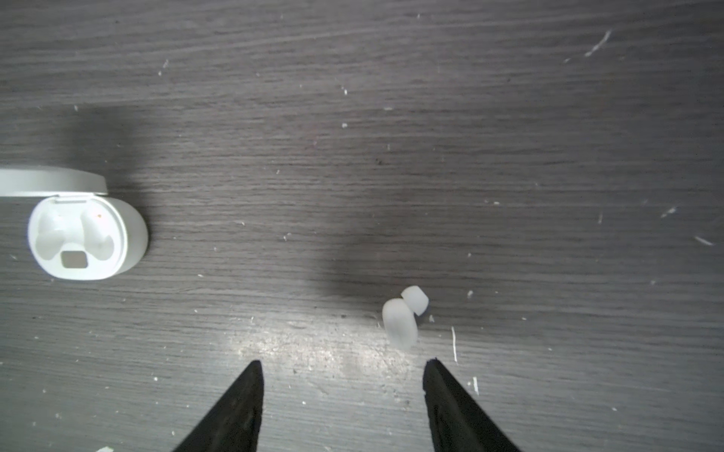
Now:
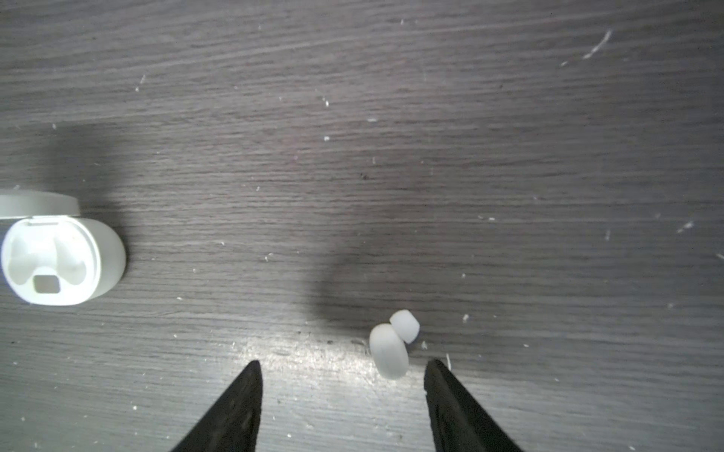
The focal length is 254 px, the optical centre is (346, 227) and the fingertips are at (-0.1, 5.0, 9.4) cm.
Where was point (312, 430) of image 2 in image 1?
[326, 397]
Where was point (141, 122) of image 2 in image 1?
[164, 105]
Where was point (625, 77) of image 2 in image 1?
[621, 74]
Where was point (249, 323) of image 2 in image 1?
[268, 299]
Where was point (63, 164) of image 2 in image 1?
[85, 145]
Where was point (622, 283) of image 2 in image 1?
[611, 262]
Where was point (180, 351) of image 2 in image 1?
[201, 326]
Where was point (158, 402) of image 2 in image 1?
[178, 373]
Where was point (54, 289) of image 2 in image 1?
[81, 264]
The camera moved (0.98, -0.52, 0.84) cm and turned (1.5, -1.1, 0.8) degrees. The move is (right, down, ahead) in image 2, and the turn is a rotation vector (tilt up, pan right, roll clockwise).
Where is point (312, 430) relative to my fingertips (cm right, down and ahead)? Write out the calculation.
In image 1: (326, 397)
Lens distortion: small
Corrected for the turn = (326, 397) rotated by (-1.5, 1.1, -0.8) degrees = (333, 407)
Disparity in y = 407 - 430 = -23 px
Pixels from centre = 407 - 227 = 180 px
Depth = (focal length * move down - pixels from centre * move ahead) / disparity = (254 * (-0.52) - 180 * 0.84) / (-23) = (-132.08 - 151.2) / (-23) = -283.28 / (-23) = 12.3 cm
Right of the camera: about -1.6 cm
Down from the camera: about 9.2 cm
From the fingertips = (right, down, depth) - fingertips = (-1.6, 9.2, 12.3) - (-0.1, 5.0, 9.4) = (-1.5, 4.2, 2.9) cm
Between the fingers? no
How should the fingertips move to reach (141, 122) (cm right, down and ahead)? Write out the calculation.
In image 1: (164, 105)
Lens distortion: small
Corrected for the turn = (164, 105) rotated by (-1.5, 1.1, -0.8) degrees = (172, 117)
Disparity in x = 172 - 141 = 31 px
Pixels from centre = 172 - 346 = -174 px
Depth = (focal length * move right - pixels from centre * move ahead) / disparity = (254 * 0.98 - (-174) * 0.84) / 31 = (248.92 - (-146.16)) / 31 = 395.08 / 31 = 12.7 cm
Right of the camera: about -10.3 cm
Down from the camera: about -5.0 cm
From the fingertips = (right, down, depth) - fingertips = (-10.3, -5.0, 12.7) - (-0.1, 5.0, 9.4) = (-10.2, -10.0, 3.3) cm
Between the fingers? no
